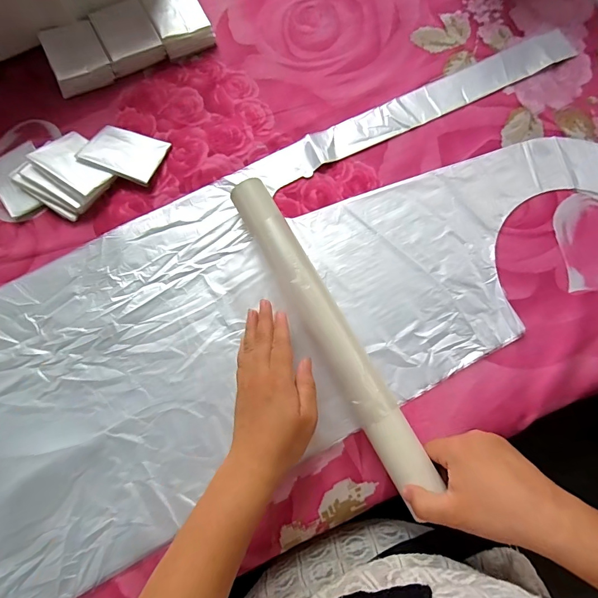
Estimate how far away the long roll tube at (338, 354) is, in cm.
36.9
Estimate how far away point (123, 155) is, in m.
0.422
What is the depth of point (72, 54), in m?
0.436
